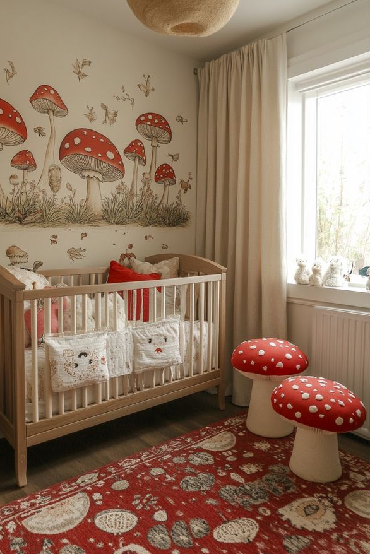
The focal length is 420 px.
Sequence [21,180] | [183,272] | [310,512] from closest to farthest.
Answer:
[310,512], [21,180], [183,272]

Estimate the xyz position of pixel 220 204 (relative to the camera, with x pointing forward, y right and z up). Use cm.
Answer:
(304, 26, 53)

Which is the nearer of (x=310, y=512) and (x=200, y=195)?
(x=310, y=512)

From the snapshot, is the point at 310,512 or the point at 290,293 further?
the point at 290,293

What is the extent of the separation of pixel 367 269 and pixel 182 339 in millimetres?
1161

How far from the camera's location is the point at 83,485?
185 centimetres

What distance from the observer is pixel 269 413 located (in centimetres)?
233

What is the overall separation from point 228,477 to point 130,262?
151 cm

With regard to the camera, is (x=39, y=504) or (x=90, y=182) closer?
(x=39, y=504)

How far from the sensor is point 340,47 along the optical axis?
2357mm

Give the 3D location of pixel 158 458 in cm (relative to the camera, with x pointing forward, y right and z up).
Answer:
(209, -13, -90)

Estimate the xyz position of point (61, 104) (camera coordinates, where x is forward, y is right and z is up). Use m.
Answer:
(2.53, -0.75, 1.05)

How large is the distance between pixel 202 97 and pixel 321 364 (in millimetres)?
2112

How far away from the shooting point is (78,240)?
2681 mm

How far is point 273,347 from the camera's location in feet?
7.57

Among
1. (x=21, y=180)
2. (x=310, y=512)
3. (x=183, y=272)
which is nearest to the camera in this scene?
(x=310, y=512)

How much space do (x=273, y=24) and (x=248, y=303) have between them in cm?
180

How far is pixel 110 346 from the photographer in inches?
82.7

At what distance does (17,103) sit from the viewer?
2.36 meters

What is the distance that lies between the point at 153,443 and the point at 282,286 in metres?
1.22

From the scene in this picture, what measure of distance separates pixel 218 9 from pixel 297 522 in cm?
190

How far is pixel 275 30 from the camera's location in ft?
8.89

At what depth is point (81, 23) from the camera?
8.47 ft
